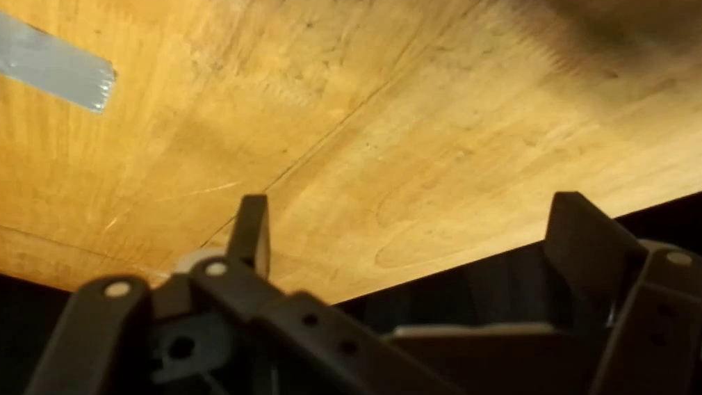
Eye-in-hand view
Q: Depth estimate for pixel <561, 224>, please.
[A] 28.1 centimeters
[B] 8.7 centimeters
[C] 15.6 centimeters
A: C
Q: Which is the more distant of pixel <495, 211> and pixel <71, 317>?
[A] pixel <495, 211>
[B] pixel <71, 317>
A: A
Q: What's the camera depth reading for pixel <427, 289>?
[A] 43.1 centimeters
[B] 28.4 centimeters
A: A
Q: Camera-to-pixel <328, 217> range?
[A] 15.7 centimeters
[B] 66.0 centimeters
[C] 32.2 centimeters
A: C
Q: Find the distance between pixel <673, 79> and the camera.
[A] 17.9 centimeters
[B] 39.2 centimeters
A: A
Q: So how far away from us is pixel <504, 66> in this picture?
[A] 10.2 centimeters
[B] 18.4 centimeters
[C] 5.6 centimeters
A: B
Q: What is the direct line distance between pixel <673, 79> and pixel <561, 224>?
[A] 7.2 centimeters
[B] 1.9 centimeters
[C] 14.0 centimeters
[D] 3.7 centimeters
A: A
